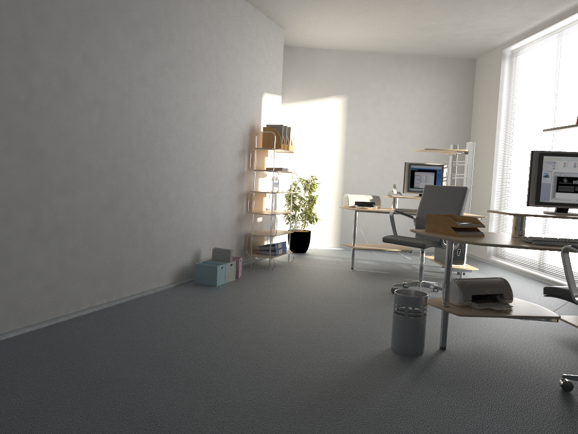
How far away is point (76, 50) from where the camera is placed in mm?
3416

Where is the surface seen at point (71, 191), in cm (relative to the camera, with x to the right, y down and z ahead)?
(-151, -17, 346)

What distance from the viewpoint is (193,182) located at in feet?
15.9

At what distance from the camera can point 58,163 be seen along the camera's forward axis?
334 cm

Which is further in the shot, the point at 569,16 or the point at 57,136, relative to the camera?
the point at 569,16

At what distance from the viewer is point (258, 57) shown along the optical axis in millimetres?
5969

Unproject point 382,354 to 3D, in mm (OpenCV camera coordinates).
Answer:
(574, 841, 3074)

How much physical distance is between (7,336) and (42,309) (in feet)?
0.97

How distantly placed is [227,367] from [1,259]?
1.52 metres

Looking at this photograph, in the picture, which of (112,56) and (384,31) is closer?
(112,56)

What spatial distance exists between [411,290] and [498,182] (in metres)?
4.40

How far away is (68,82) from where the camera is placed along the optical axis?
3.37 m

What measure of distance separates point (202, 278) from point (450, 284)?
2458 mm

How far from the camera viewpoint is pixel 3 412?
6.99 feet

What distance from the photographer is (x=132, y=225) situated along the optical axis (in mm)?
4077

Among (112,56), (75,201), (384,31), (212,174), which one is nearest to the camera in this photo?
(75,201)

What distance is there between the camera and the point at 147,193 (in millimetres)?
4220

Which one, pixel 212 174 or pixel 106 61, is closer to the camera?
pixel 106 61

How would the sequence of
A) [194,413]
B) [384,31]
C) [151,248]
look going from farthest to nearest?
[384,31], [151,248], [194,413]

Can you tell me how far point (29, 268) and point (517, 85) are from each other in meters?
6.31

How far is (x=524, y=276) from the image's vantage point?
605cm

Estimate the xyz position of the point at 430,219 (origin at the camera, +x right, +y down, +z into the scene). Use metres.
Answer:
(0.95, 0.02, 3.36)

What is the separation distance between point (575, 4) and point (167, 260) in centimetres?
490
